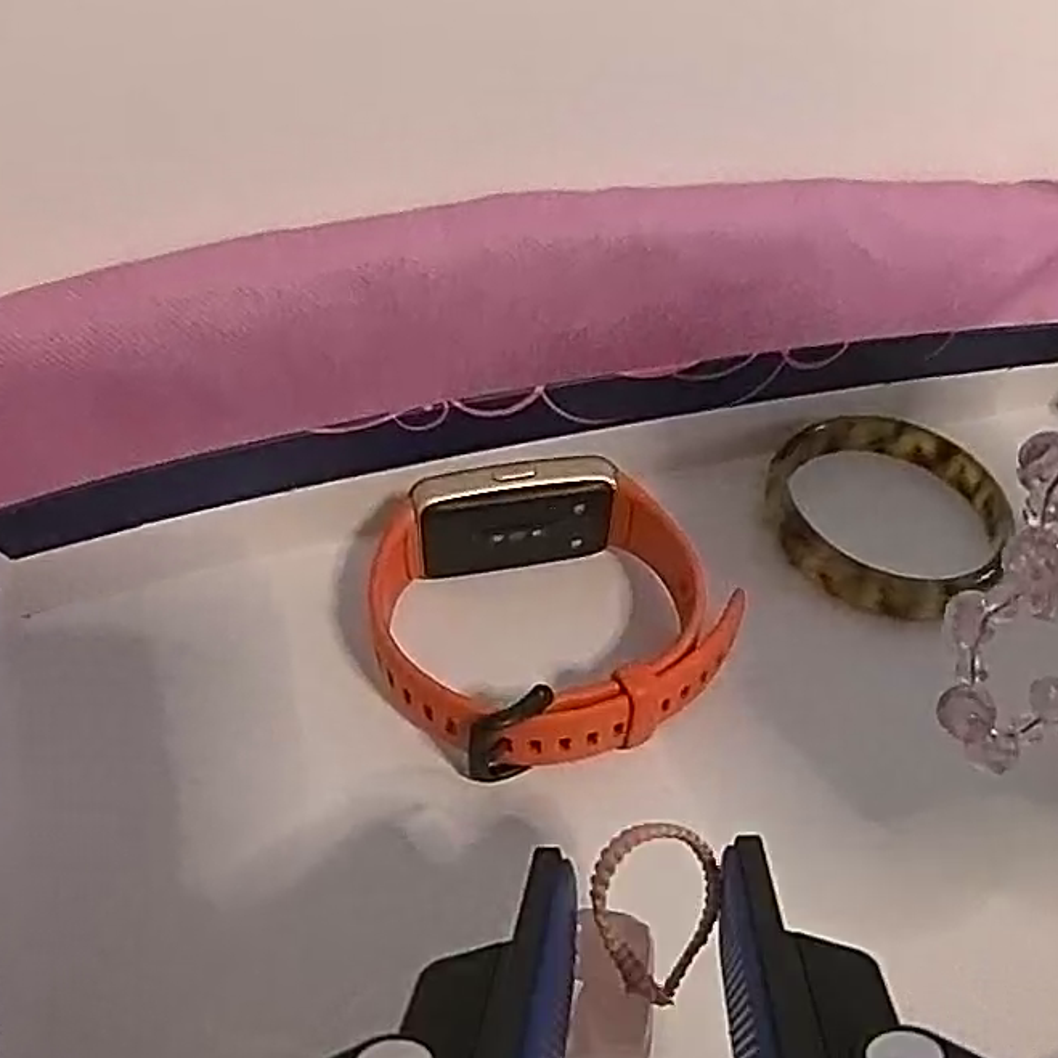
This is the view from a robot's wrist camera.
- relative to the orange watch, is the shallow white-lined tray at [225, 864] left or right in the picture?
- left
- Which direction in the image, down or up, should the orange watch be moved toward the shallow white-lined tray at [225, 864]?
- down
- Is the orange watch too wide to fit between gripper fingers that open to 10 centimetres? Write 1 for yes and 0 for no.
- 0
